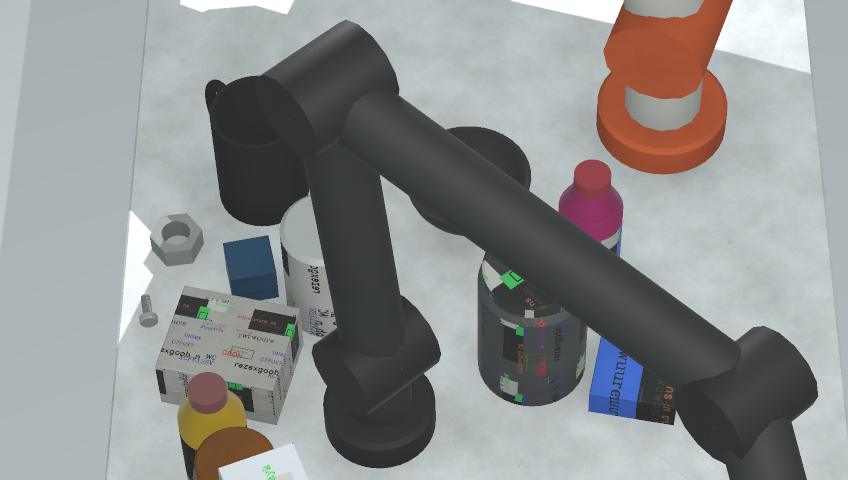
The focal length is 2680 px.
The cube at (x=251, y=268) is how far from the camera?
approximately 2.21m
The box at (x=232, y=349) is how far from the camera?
approximately 2.14m
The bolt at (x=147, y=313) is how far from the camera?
approximately 2.21m
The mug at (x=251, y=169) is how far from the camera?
approximately 2.22m
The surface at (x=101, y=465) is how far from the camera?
approximately 3.00m
